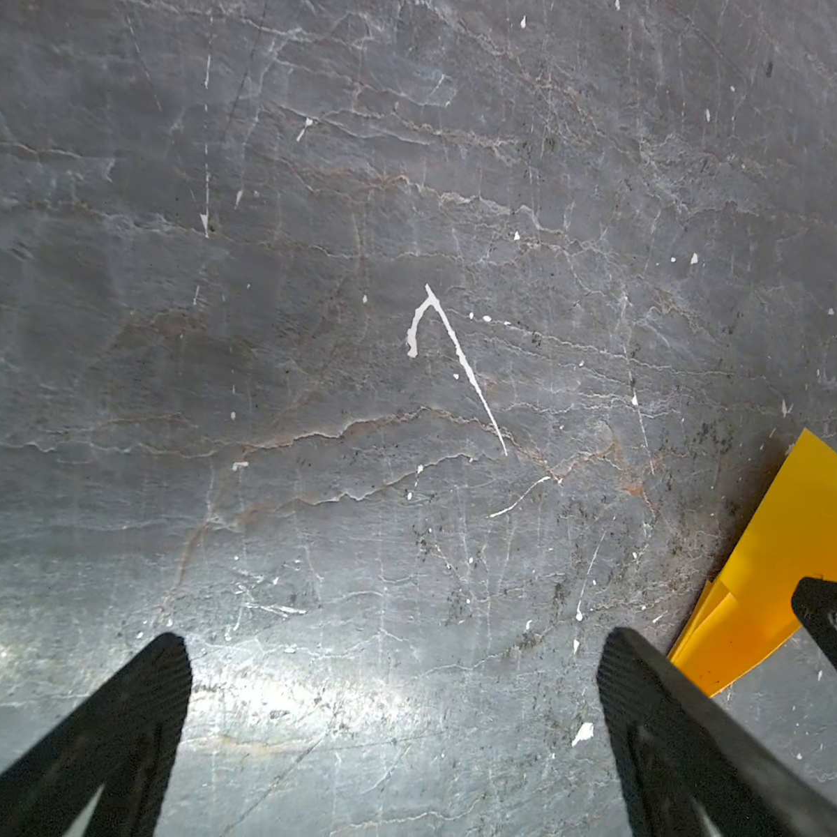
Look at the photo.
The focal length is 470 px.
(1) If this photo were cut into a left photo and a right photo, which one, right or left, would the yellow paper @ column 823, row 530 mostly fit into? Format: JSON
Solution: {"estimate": "right"}
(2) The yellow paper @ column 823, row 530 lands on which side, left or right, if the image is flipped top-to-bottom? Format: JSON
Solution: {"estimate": "right"}
